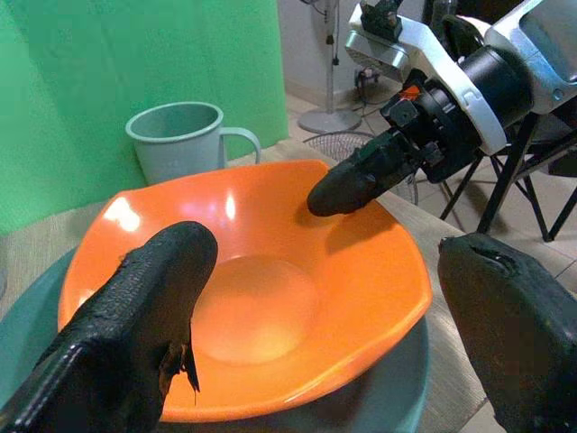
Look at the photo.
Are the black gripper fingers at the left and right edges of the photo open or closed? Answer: Open, spread wide apart
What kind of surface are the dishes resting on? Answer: A wood-look tabletop
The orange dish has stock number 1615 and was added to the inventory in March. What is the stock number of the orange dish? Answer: 1615
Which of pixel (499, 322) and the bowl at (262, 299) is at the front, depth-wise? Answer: Pixel (499, 322)
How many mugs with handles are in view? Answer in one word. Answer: One
